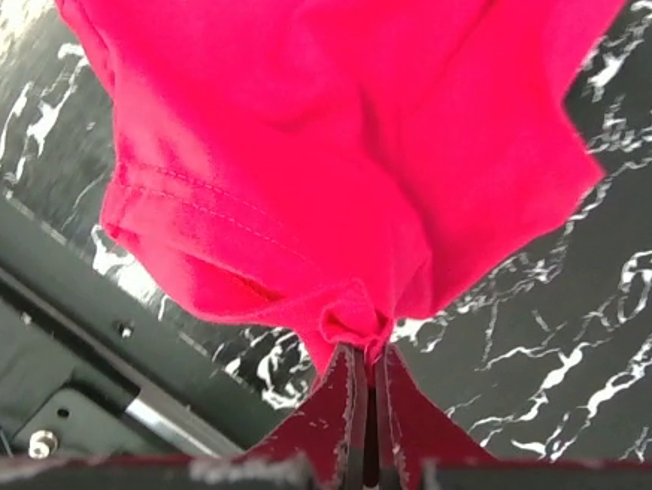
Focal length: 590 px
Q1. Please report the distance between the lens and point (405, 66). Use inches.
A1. It's about 10.6 in away.

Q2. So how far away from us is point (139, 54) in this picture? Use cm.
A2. Roughly 23.0 cm.

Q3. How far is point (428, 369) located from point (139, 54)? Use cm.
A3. Roughly 21.0 cm.

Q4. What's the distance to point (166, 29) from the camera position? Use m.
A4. That's 0.246 m.

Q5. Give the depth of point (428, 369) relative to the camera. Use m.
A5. Approximately 0.320 m.

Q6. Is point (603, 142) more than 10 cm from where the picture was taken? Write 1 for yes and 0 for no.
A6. 1

